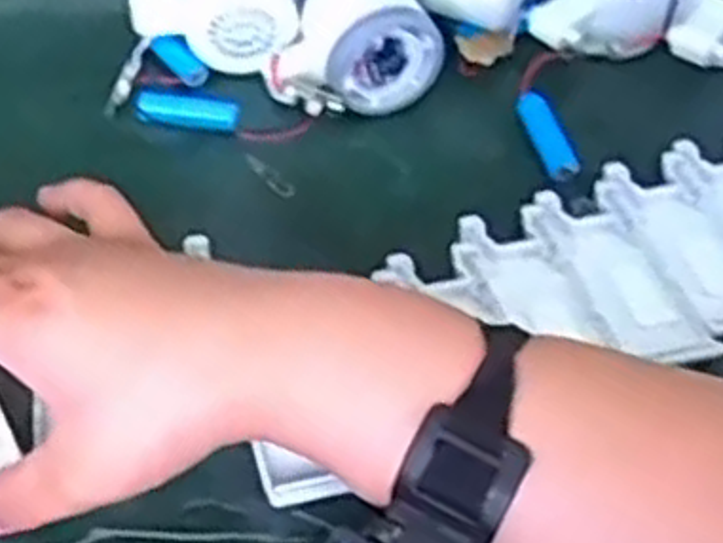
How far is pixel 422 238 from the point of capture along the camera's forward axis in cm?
56.7

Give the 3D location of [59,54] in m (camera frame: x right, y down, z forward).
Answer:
(-0.156, -0.112, 0.621)

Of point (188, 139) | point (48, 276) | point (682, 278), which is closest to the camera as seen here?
point (48, 276)

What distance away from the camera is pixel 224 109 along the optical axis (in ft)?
1.967

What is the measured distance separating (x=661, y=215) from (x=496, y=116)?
4.15 inches

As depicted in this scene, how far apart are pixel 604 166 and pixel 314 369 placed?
9.28 inches

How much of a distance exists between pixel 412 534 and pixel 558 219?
20.2 cm

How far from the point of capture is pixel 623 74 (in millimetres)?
622

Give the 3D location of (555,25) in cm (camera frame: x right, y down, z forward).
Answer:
(9.8, -12.5, 63.4)

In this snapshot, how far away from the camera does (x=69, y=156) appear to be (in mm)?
604

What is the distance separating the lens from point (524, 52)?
641 mm

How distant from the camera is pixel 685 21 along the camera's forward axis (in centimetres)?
63.1

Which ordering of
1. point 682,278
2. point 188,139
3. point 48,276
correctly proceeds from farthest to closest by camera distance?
1. point 188,139
2. point 682,278
3. point 48,276

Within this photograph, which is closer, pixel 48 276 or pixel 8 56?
pixel 48 276

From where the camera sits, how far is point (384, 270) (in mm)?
537

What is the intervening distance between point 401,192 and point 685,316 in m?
0.140

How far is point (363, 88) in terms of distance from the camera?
0.607 meters

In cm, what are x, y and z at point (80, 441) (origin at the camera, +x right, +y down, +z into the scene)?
(-9.5, 5.8, 41.4)

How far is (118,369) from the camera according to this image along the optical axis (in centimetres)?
41.2

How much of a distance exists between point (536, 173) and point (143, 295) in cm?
24.0

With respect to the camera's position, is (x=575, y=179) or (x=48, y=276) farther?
(x=575, y=179)

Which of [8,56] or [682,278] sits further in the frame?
[8,56]

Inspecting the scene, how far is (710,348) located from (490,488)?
0.165 meters
